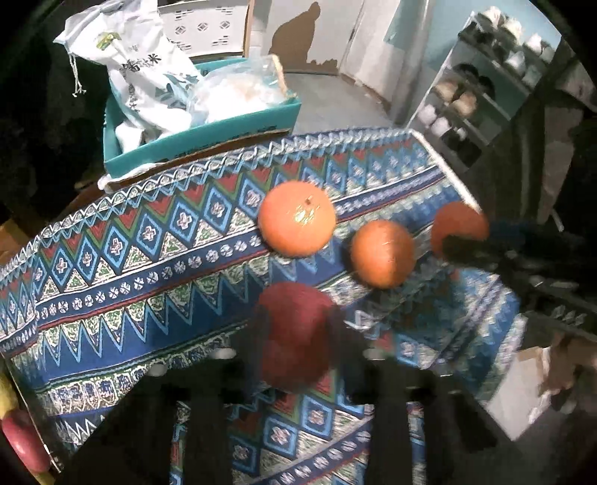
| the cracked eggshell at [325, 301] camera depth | Not visible |
| distance camera to the red apple at [294, 332] | 11.5 cm |
